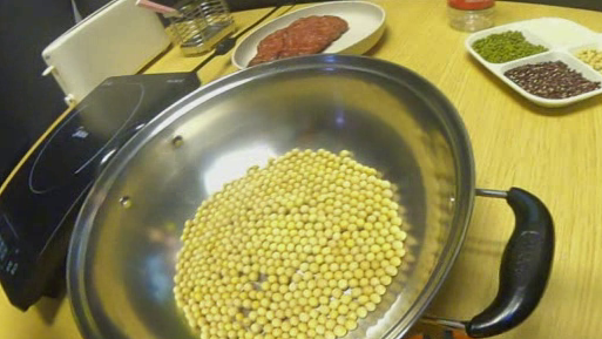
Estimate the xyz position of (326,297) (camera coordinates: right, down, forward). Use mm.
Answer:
(11, 82, 204)

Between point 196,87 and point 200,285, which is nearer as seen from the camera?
point 200,285

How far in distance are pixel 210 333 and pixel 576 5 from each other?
613 mm

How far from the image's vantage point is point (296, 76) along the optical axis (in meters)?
0.289

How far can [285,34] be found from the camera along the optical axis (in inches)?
18.88

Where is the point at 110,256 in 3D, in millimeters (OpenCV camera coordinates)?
(-148, 67, 249)

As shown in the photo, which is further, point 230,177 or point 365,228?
point 230,177

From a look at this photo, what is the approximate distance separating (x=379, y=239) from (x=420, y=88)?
0.349ft

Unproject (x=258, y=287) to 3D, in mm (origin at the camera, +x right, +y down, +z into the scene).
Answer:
(-30, 82, 225)

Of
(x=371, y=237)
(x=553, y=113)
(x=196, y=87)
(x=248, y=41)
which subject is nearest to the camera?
(x=371, y=237)

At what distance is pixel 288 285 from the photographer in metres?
0.220

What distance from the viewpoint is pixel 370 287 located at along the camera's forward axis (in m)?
0.198

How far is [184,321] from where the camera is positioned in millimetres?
223

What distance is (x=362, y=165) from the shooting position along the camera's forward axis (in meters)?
0.261

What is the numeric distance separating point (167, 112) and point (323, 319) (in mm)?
221

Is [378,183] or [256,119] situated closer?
[378,183]

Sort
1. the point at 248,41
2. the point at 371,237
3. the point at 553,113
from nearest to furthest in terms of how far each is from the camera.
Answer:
1. the point at 371,237
2. the point at 553,113
3. the point at 248,41

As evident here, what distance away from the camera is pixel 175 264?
26.2cm

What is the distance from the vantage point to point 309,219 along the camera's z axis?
0.248 meters

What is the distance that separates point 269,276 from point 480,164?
0.578 ft

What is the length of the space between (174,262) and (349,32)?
39.9 cm

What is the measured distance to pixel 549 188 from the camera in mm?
216

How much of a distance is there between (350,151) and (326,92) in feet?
0.180
